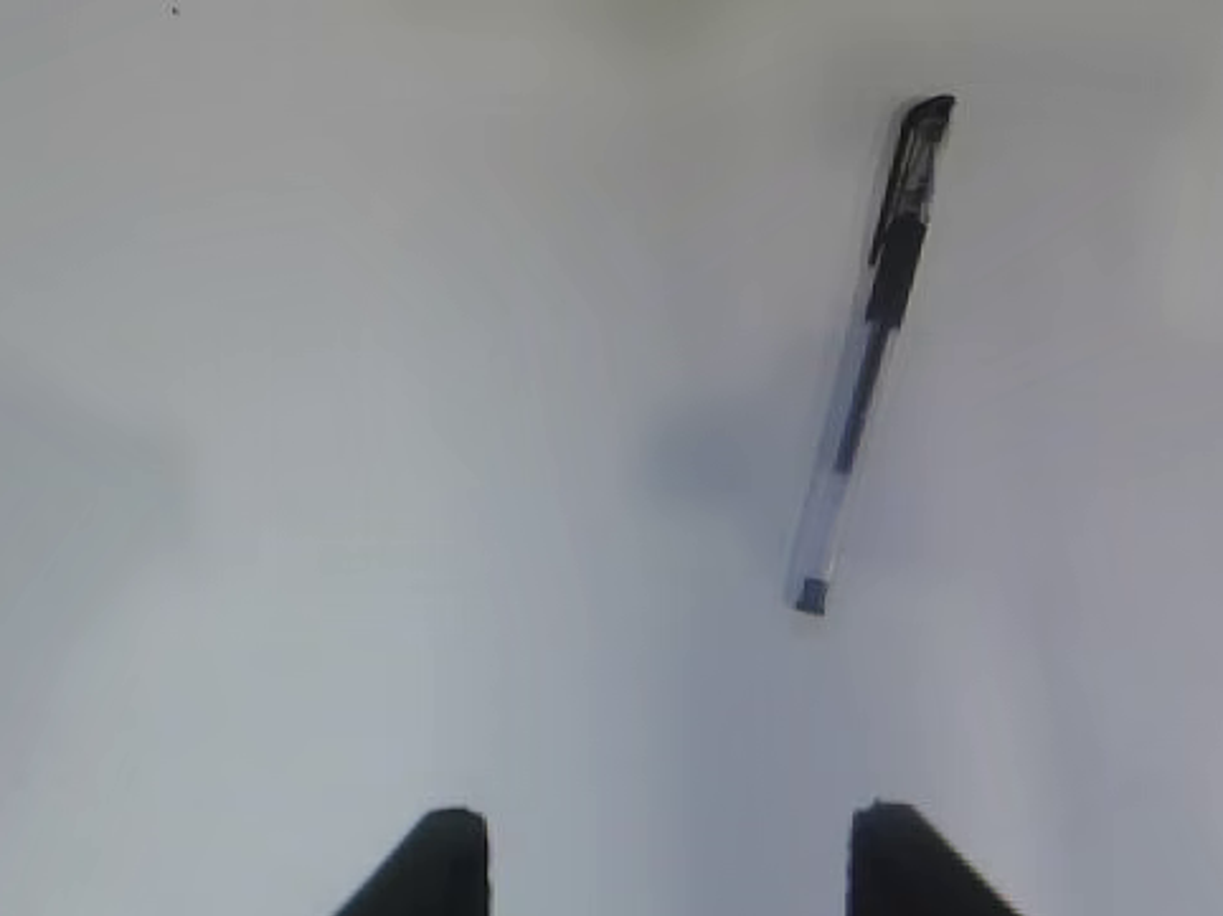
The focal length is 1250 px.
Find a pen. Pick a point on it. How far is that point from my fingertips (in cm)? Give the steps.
Where the fingertips would meet: at (670, 897), depth ≈ 12.0 cm
Pen: at (904, 216), depth ≈ 34.4 cm
Forward = object depth − fingertip depth = 34.4 − 12.0 = 22.4 cm
Right of the fingertips ≈ 6.8 cm
Down from the fingertips ≈ -12.8 cm
Straight-line distance = √(forward² + right² + down²) = √(22.4² + 6.8² + (-12.8)²) = 26.7 cm
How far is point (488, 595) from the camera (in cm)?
32.5
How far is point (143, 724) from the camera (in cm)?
31.0
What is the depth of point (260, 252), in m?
0.327
